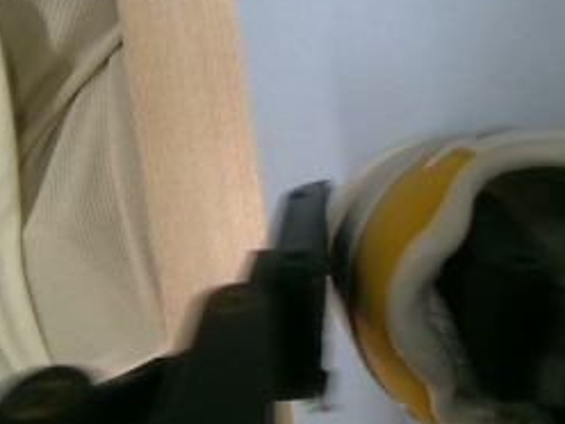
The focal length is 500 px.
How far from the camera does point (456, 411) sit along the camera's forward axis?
0.08 m

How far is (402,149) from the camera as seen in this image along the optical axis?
5.24 inches

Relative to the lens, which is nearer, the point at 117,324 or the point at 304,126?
the point at 304,126

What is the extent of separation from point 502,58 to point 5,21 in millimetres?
202

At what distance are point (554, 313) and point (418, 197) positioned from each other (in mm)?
29

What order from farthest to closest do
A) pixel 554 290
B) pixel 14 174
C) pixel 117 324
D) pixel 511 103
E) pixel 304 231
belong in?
1. pixel 117 324
2. pixel 14 174
3. pixel 511 103
4. pixel 304 231
5. pixel 554 290

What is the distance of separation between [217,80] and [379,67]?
5.6cm

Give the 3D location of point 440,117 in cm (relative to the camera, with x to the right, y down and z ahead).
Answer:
(4.3, -2.6, 13.1)

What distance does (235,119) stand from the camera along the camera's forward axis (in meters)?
0.16

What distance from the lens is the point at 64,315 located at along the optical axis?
9.57 inches

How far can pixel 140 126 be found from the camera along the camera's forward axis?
17.1 centimetres

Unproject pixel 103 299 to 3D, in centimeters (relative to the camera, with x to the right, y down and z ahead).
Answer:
(-8.1, 4.0, 23.9)

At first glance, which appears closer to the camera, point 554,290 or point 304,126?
point 554,290

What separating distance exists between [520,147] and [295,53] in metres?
0.07

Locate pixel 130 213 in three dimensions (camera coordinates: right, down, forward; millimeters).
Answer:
(-66, 0, 227)

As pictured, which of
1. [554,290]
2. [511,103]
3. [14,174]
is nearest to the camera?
[554,290]

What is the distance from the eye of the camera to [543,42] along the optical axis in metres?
0.12

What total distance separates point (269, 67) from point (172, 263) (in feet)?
0.25

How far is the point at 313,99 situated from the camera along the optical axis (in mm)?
137

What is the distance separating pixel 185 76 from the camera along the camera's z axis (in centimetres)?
16.5

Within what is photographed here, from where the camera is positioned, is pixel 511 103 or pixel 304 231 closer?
pixel 304 231

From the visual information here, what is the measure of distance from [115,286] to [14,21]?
0.397ft

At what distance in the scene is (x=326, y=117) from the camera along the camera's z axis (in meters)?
0.14
